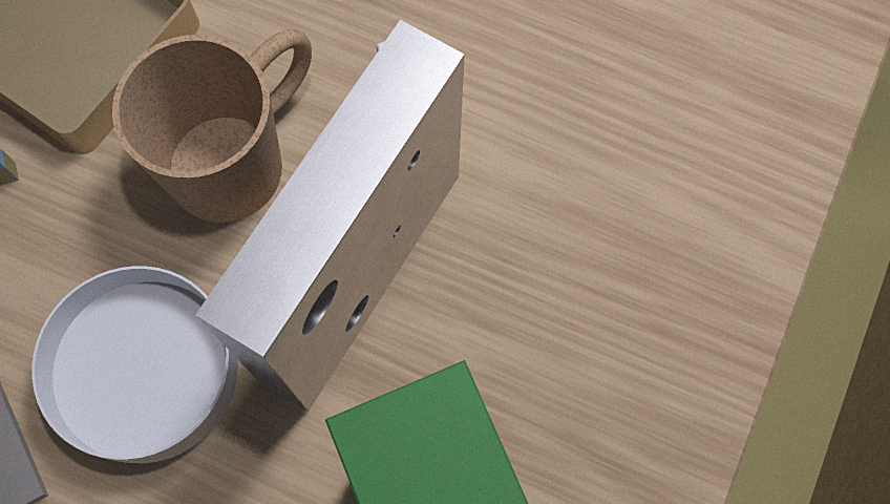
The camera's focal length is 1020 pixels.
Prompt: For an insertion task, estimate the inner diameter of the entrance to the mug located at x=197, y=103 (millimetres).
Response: ~71 mm

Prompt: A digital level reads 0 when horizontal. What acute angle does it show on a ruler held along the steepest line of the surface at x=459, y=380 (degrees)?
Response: ~0 deg

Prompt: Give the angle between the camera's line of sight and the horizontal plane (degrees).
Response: ~73 deg

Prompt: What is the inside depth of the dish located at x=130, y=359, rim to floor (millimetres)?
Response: ~24 mm

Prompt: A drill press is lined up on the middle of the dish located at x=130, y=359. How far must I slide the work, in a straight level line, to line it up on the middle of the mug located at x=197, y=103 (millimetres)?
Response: ~122 mm

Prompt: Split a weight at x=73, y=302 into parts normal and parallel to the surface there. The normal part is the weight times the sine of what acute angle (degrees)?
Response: ~1 deg

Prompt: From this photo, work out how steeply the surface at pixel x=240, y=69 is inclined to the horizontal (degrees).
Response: ~86 deg

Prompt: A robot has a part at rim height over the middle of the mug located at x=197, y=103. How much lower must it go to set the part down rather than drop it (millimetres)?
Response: ~79 mm

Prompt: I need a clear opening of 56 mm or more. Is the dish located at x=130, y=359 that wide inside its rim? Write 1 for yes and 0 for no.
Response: 1

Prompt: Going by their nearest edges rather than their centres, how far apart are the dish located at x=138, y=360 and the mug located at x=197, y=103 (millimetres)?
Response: ~37 mm

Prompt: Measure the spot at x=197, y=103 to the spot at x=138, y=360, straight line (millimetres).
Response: ~145 mm

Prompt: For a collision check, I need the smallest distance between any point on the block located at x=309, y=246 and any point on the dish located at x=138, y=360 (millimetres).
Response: ~10 mm

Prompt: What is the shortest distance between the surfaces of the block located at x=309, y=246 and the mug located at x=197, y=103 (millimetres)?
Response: ~45 mm

